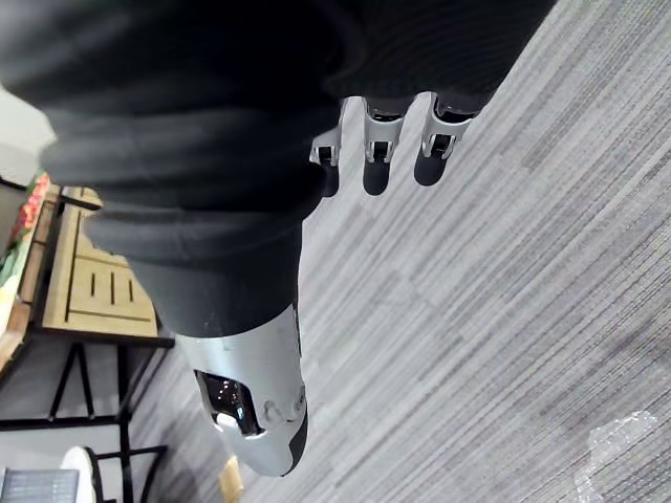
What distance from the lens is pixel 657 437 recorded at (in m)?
0.41

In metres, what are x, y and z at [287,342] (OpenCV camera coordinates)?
(-0.010, 0.021, 0.085)

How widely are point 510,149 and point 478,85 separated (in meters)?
0.68

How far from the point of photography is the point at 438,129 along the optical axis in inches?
4.96

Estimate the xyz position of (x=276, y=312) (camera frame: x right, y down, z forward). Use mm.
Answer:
(-12, 12, 77)

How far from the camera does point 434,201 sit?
2.384ft

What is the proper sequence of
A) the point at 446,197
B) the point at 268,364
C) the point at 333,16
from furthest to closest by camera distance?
the point at 446,197, the point at 268,364, the point at 333,16

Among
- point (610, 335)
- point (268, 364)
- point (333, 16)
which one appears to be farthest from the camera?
point (610, 335)

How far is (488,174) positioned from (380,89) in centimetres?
68.6

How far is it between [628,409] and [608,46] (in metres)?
0.61

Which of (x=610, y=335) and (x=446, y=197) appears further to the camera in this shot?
(x=446, y=197)

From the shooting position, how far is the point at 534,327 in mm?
537

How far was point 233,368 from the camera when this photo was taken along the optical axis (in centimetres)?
7.7

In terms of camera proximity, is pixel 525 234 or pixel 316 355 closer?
pixel 525 234

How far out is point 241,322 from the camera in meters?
0.07

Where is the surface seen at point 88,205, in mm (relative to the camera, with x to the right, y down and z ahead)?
(-1772, -426, 2346)

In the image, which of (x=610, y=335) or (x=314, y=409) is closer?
(x=610, y=335)

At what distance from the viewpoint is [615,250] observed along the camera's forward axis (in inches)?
19.03

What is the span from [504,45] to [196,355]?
9.4 centimetres

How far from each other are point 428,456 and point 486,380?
188mm

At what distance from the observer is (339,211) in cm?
96.4

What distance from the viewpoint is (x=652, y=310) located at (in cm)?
44.0

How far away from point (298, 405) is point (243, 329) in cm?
3.6
